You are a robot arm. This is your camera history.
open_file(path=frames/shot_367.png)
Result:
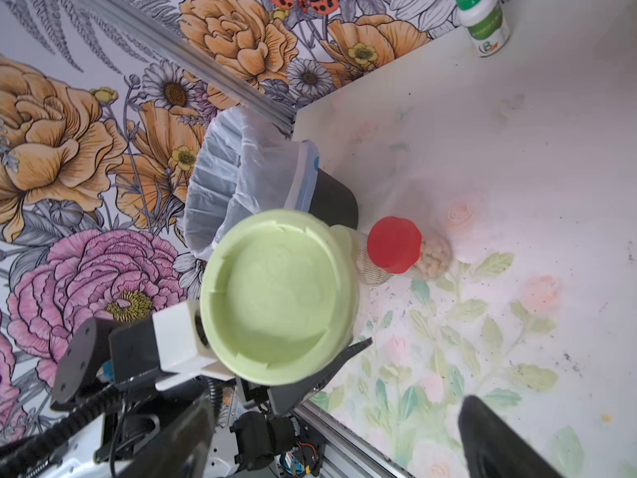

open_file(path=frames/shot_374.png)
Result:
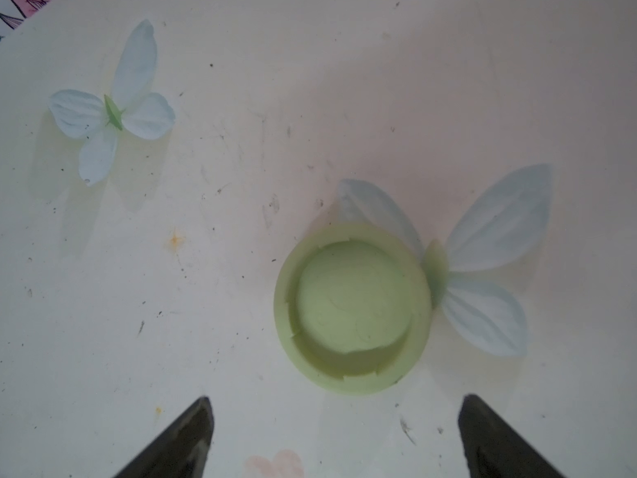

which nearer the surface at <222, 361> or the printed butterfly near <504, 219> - The printed butterfly near <504, 219>
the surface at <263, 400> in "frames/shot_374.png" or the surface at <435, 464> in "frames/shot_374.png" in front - The surface at <435, 464> in "frames/shot_374.png"
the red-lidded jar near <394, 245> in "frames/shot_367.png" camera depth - 34.9 cm
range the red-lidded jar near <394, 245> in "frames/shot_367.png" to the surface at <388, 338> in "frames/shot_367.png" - 19.3 cm
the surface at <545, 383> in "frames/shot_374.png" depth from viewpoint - 11.9 cm
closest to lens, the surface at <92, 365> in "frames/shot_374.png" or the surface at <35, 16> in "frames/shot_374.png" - The surface at <92, 365> in "frames/shot_374.png"
